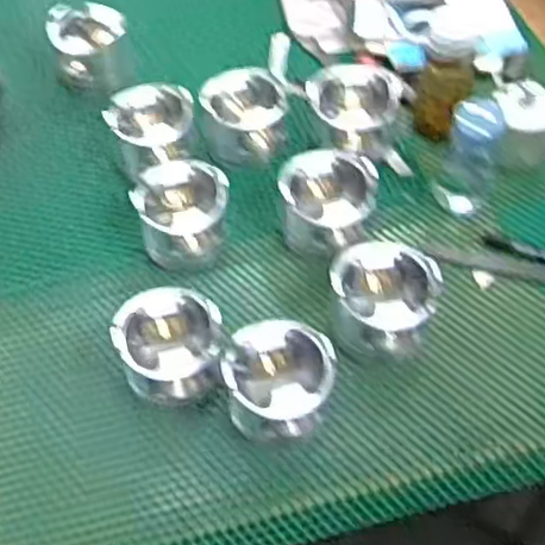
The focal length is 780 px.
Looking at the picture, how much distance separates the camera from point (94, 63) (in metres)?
1.209

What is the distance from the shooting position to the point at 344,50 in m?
1.252

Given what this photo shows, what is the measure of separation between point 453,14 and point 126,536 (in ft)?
3.321

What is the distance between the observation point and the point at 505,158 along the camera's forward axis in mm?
1124

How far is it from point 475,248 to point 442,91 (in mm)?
224

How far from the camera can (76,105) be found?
3.984 ft

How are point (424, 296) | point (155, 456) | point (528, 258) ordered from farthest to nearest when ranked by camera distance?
point (155, 456), point (528, 258), point (424, 296)

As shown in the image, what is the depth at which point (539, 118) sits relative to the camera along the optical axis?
1059 millimetres

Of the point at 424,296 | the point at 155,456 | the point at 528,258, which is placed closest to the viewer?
the point at 424,296

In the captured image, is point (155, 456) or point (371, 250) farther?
point (155, 456)

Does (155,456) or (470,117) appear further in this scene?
(155,456)

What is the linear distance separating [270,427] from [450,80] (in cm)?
54.6

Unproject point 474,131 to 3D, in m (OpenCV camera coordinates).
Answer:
(0.245, -0.175, 0.976)

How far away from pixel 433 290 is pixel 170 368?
308 mm

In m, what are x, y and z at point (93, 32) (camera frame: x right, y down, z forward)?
(-0.291, -0.391, 1.214)

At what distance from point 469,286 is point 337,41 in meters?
0.475

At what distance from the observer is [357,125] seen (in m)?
1.065

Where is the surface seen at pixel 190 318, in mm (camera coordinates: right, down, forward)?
(-97, 53, 908)

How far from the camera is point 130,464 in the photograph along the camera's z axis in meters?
1.312

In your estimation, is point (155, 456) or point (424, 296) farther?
point (155, 456)

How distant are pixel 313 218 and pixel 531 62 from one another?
494mm

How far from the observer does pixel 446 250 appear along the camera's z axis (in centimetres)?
105.2

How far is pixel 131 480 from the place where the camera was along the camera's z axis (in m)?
1.318
